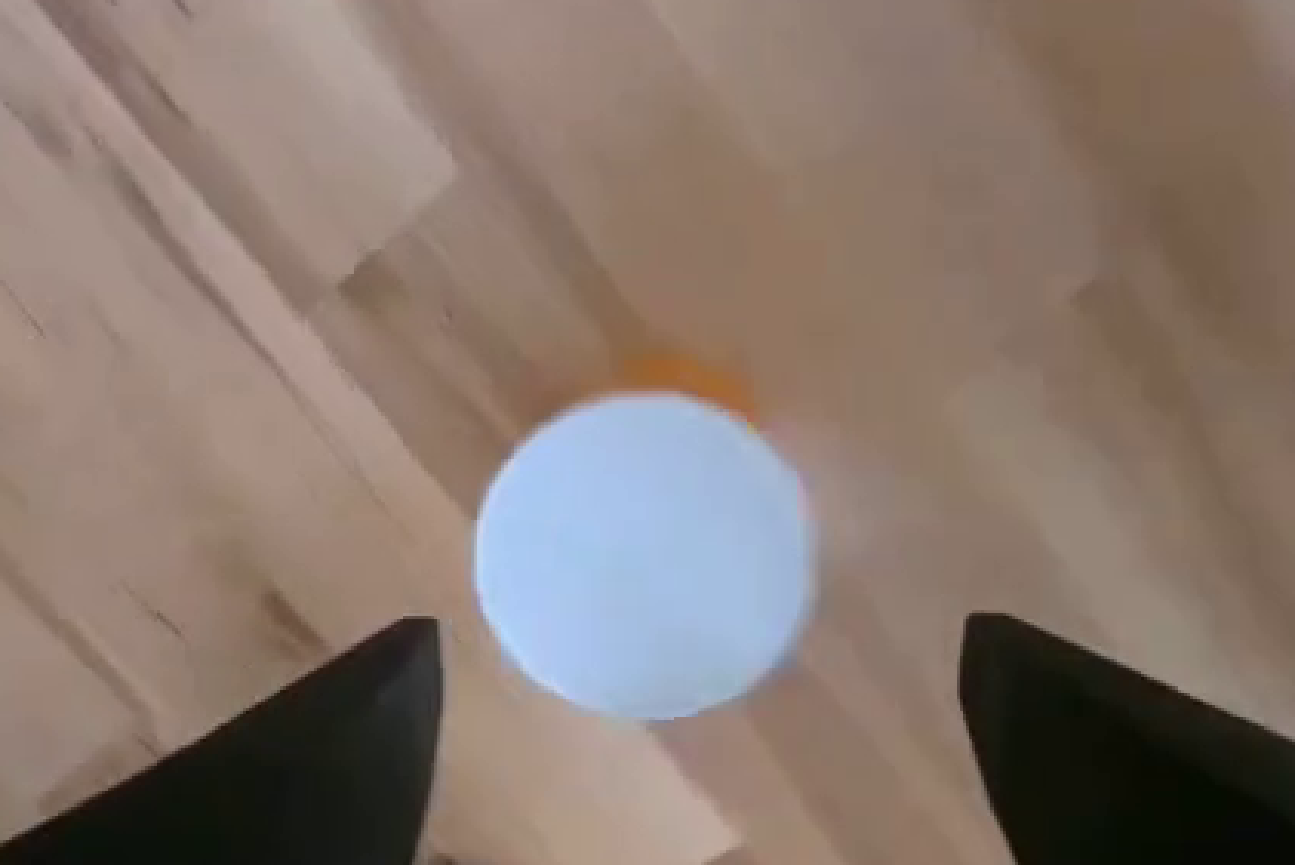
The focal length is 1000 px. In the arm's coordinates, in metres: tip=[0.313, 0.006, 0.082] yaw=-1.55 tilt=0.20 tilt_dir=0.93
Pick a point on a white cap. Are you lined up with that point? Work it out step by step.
White cap: pixel (644, 518)
Spot straight below the gripper: (723, 605)
Error right in the picture ≈ -0.010 m
Error up in the picture ≈ 0.011 m
Picture right, in the arm's axes = (cos(yaw), sin(yaw)) = (cos(-1.55), sin(-1.55)) = (0.021, -1.000)
Picture up, in the arm's axes = (-sin(yaw), cos(yaw)) = (1.000, 0.021)
Move = error right × picture right + error up × picture up = -0.010 × (0.021, -1.000) + 0.011 × (1.000, 0.021) = (0.011, 0.010) m
New position = tip + move = (0.313, 0.006) + (0.011, 0.010) = (0.324, 0.016) m
Distance to move = √(0.011² + 0.010²) = 0.015 m
Lined up (within 0.02 m)? 0.015 < 0.02, so yes
